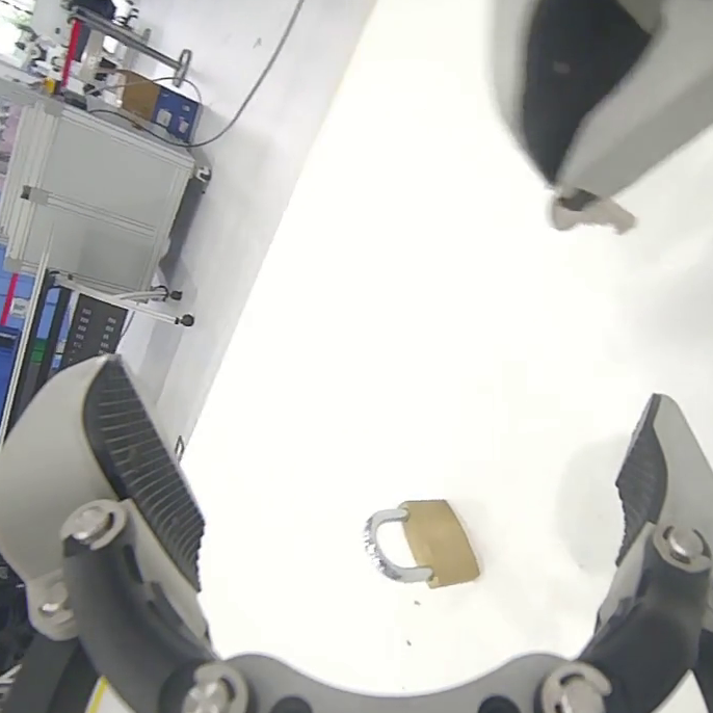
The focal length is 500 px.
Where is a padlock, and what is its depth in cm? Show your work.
Pixel: (438, 547)
Edge pixels: (402, 502), (435, 588)
Span in the image = sqrt((435 - 402)**2 + (588 - 502)**2) = 92 px
Physical span ~ 4.5 cm
Distance = focal length * physical span / span in the image = 500 * 4.5 / 92 = 24.5 cm
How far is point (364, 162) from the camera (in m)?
0.388
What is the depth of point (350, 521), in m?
0.336
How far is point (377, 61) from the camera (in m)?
0.397
